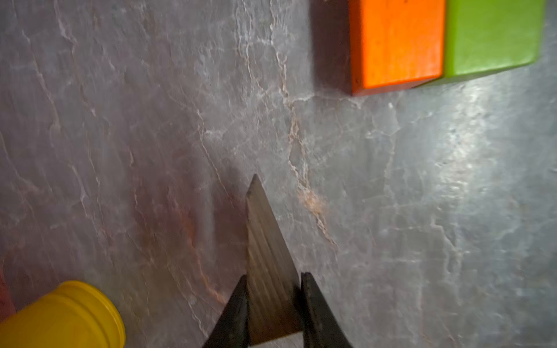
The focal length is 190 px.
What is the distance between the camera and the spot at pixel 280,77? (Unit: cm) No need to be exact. Roughly 12cm
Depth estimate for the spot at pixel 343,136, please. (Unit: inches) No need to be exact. Roughly 5in
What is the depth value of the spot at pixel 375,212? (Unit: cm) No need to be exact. Roughly 12cm
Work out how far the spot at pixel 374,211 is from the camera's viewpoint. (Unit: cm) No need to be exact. Roughly 12cm
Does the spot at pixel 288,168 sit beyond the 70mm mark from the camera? Yes
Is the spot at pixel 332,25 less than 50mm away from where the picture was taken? No
